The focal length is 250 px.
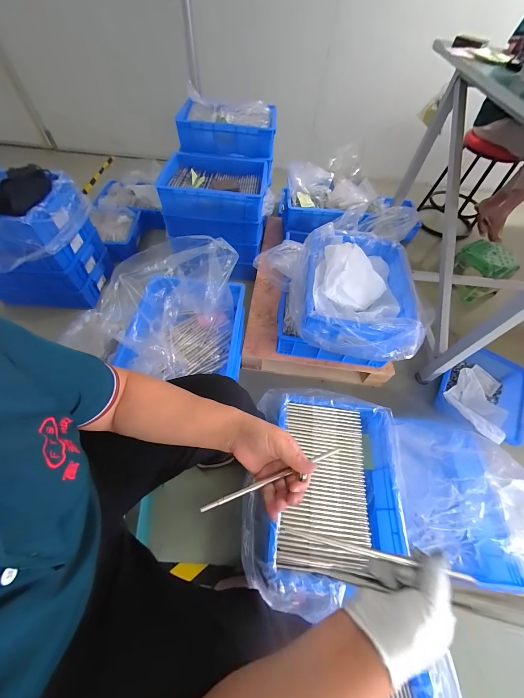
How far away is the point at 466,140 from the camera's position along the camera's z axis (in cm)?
127.7

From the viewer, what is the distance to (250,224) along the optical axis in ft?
3.369

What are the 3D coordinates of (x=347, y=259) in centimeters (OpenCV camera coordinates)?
(24.6, -25.7, 71.8)

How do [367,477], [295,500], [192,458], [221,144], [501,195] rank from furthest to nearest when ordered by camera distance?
1. [501,195]
2. [221,144]
3. [367,477]
4. [192,458]
5. [295,500]

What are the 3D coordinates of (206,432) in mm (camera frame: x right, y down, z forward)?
(-81, 122, 364)

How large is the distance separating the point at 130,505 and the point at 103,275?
111.0cm

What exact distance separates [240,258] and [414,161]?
0.961 meters

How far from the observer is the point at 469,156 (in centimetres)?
142.3

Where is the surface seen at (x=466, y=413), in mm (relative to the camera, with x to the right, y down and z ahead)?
(697, 221, 852)

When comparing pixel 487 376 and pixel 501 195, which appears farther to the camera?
pixel 501 195

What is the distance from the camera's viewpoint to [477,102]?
117.5cm

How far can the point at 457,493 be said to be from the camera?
0.692 meters

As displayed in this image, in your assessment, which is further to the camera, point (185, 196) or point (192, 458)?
point (185, 196)

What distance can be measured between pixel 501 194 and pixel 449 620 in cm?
185.2

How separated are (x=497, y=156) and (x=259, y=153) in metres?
1.159

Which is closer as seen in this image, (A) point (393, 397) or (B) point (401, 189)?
(A) point (393, 397)

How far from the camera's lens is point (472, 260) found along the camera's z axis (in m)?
1.205

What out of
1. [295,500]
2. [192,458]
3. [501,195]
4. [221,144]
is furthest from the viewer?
[501,195]

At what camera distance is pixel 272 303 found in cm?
106.1

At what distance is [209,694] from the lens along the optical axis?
0.796ft

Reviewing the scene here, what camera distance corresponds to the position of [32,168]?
88.3 centimetres

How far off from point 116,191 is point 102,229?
1.322 ft
